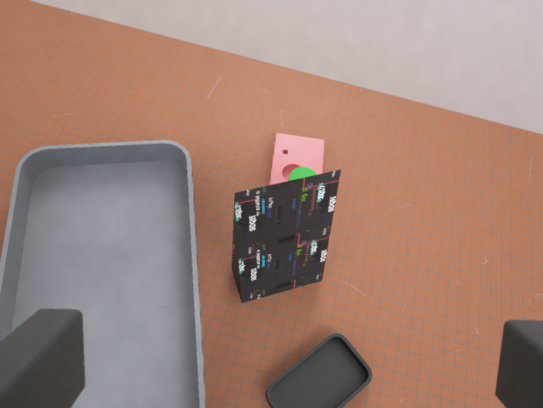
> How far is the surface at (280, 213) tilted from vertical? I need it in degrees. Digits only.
14
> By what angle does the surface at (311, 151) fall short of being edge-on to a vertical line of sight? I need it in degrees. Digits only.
90
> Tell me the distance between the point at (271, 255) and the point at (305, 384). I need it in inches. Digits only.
3.6
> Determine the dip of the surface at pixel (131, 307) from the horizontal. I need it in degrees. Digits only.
0
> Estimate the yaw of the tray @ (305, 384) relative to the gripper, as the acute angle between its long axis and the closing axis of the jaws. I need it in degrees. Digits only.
39
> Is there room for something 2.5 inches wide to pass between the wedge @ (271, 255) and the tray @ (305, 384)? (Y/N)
N
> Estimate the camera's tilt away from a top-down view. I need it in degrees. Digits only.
30
